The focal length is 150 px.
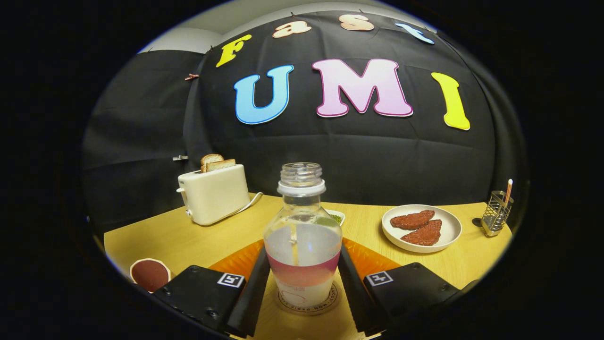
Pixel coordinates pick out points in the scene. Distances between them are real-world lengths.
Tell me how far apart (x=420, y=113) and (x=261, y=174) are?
0.68 meters

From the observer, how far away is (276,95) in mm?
537

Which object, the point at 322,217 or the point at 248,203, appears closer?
the point at 322,217

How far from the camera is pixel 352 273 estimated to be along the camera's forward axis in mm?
81

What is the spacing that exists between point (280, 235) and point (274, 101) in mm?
600

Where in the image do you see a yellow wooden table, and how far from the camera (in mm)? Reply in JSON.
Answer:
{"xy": [189, 241], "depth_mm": 275}

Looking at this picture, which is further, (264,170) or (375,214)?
(264,170)

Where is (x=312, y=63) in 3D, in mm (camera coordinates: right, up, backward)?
(24, 510, -457)

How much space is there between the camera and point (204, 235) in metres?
0.31

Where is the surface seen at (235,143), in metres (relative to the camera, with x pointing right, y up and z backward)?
(-0.335, 0.177, -0.662)

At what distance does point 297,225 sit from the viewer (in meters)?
0.10

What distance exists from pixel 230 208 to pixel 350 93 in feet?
1.91

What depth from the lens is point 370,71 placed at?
0.39 metres

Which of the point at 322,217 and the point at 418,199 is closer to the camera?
the point at 322,217

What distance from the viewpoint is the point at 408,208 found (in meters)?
0.31

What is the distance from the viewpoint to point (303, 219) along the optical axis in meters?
0.10

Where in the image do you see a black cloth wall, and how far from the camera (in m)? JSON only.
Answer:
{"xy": [359, 151], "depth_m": 0.478}

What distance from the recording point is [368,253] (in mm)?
105

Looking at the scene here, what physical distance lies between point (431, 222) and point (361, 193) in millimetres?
285
